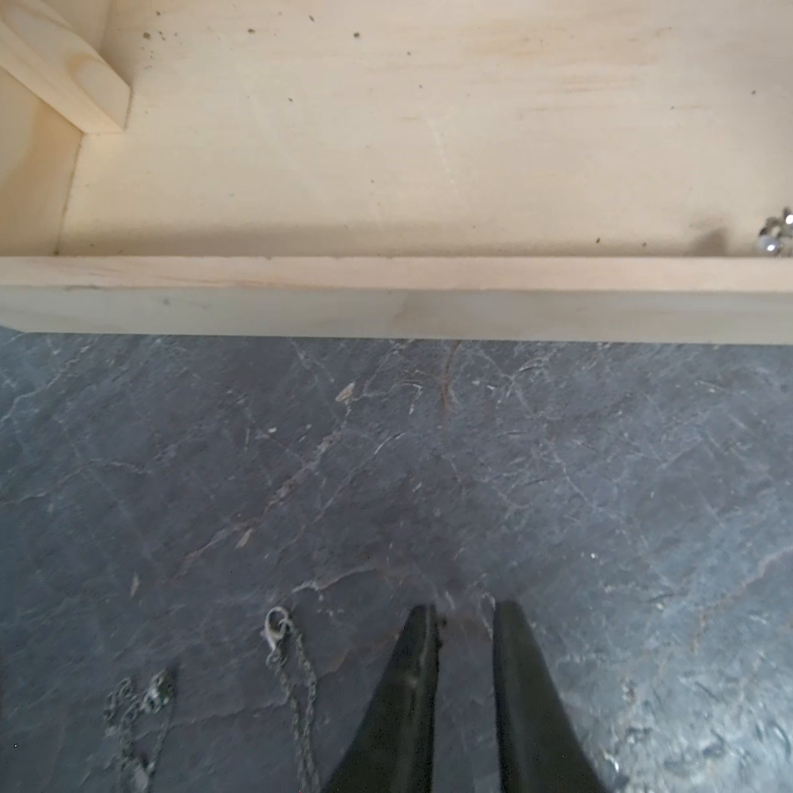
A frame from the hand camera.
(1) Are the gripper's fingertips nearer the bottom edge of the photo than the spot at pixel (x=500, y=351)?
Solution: yes
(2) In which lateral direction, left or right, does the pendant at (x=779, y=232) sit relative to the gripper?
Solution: right
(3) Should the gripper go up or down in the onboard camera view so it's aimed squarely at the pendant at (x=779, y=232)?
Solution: up
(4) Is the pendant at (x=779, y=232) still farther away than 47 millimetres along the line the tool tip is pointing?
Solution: yes
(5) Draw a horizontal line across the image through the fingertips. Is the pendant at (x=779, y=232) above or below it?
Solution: above
